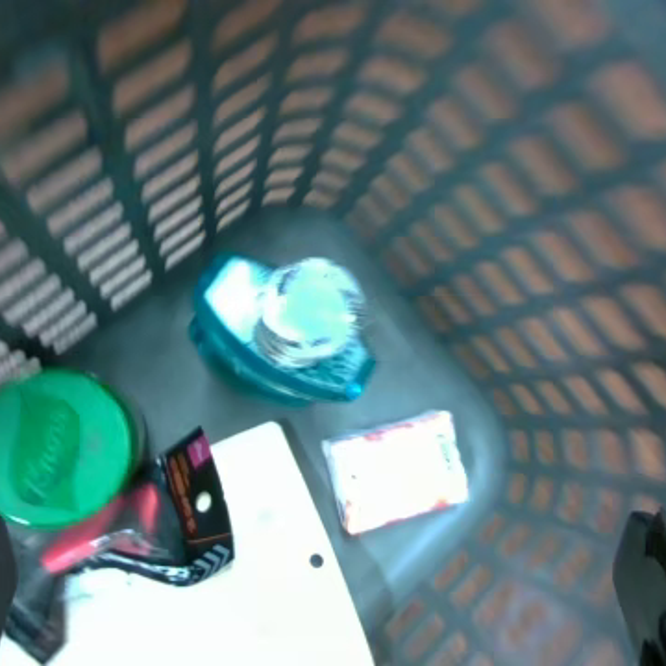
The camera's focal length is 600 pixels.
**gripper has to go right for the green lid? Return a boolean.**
False

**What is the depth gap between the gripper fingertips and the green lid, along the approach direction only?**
13.3 centimetres.

